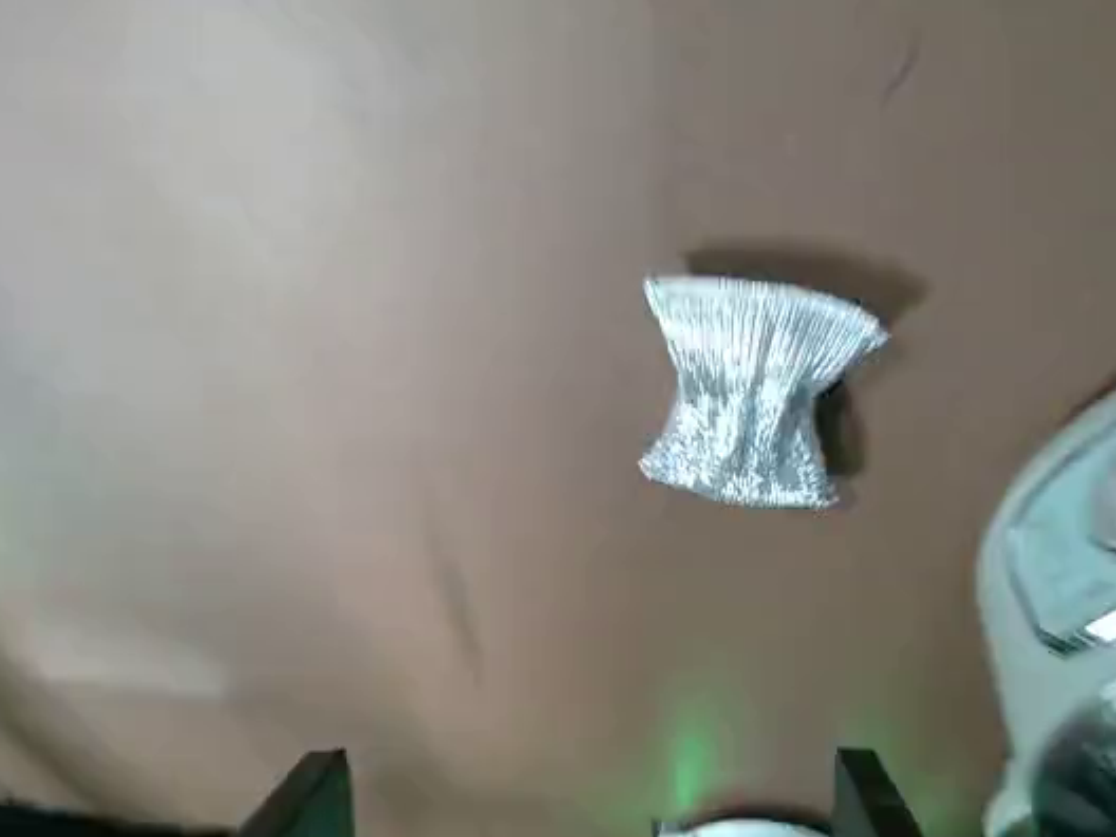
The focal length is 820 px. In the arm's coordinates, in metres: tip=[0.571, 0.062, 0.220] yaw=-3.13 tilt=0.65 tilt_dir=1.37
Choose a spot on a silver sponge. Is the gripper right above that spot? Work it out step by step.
Silver sponge: at (757, 345)
Going straight down, the gripper lands at: (710, 235)
Offset right in the picture: about 0.022 m
Offset up in the picture: about -0.037 m
Picture right, in the arm's axes = (cos(yaw), sin(yaw)) = (cos(-3.13), sin(-3.13)) = (-1.000, -0.012)
Picture up, in the arm's axes = (-sin(yaw), cos(yaw)) = (0.012, -1.000)
Move = offset right * picture right + offset up * picture up = 0.022 * (-1.000, -0.012) + (-0.037) * (0.012, -1.000) = (-0.022, 0.037) m
Goal = tip + move = (0.571, 0.062) + (-0.022, 0.037) = (0.549, 0.099) m
Length of the move = sqrt((-0.022)^2 + 0.037^2) = 0.043 m
Lined up (within 0.02 m)? 0.043 >= 0.02, so no
